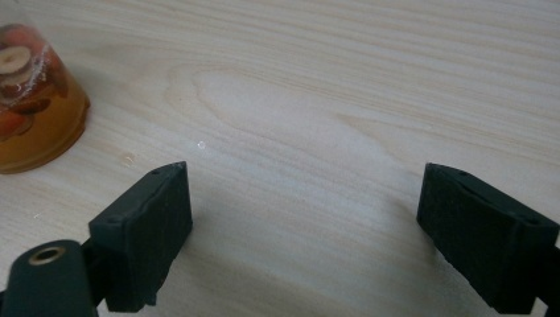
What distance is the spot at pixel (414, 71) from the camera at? Maybe 13.6 centimetres.
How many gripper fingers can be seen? There are two gripper fingers in view.
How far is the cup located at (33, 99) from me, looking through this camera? I'd estimate 9.7 centimetres.
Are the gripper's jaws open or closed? Open
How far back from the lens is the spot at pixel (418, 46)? It's 14.4 centimetres away.
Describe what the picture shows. Two dark gripper fingers are over a pale wood-grain surface, with a clear container with orange-brown and red contents at the upper left.
